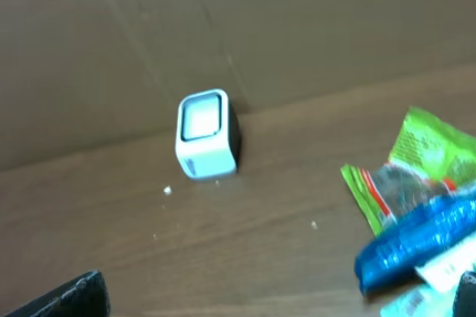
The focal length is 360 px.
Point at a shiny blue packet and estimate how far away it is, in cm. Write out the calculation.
Location: (441, 221)
Edges: (426, 203), (452, 244)
Size in pixels = √((452 − 426)² + (244 − 203)²) = 49 px
Real size ≈ 4.6 cm
Distance = focal length × real size ÷ size in pixels = 360 × 4.6 ÷ 49 = 33.8 cm
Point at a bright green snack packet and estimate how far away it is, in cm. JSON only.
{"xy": [441, 157], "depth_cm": 42.8}
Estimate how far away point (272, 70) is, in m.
0.629
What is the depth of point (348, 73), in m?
0.626
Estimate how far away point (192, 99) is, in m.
0.604
